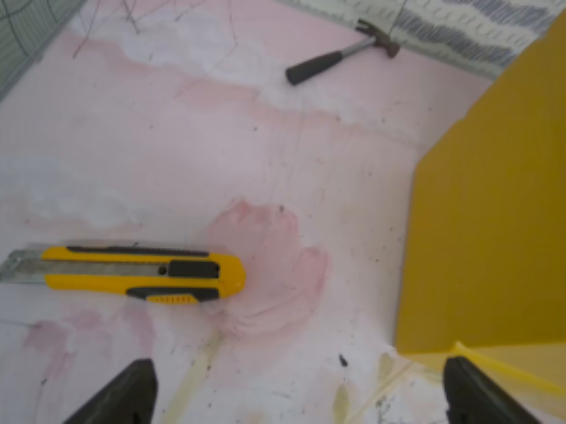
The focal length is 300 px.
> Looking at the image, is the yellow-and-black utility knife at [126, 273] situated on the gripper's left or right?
left
